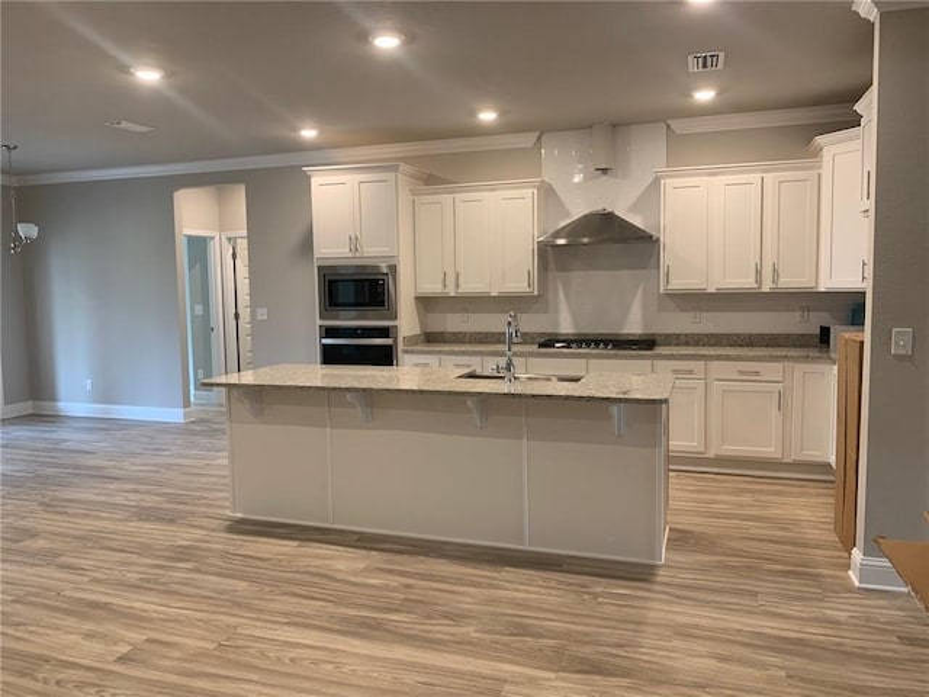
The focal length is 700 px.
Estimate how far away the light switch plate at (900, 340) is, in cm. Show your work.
Edges: (902, 327), (902, 356)
Actual span ~ 12.7 cm
Apparent span = 356 - 327 = 29 px
Distance = focal length * actual span / apparent span = 700 * 12.7 / 29 = 306.6 cm
